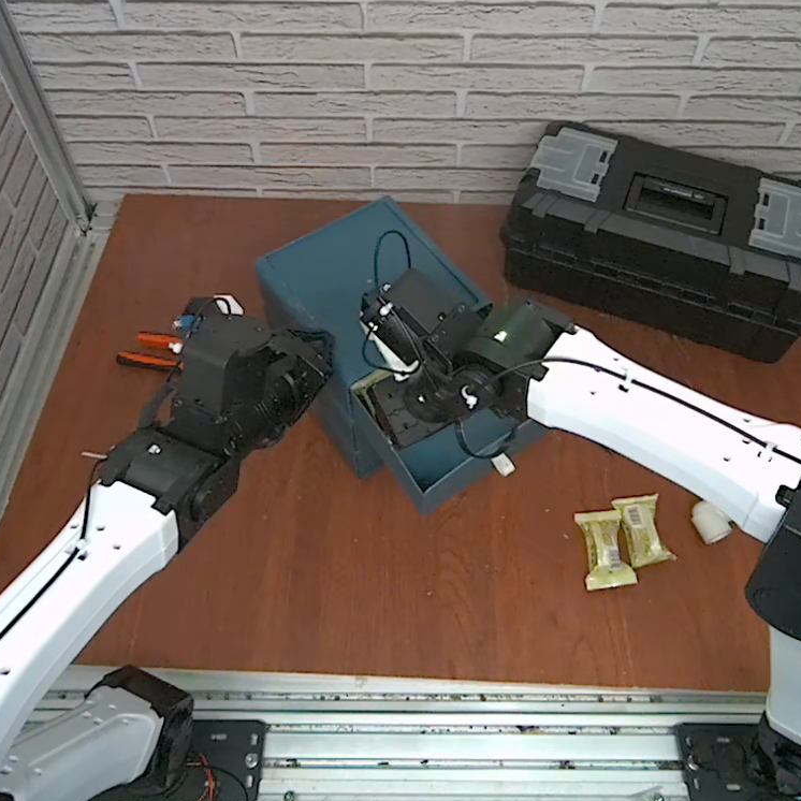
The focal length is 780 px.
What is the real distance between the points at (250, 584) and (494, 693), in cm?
28.8
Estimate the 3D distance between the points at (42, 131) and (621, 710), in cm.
105.2
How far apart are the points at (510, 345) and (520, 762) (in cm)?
47.9
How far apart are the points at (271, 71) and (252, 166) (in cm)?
18.2
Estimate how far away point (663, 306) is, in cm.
99.8
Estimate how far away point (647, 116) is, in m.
1.141
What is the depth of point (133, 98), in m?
1.116
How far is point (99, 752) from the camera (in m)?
0.573
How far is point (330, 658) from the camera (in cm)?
82.1
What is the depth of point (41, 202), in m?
1.164
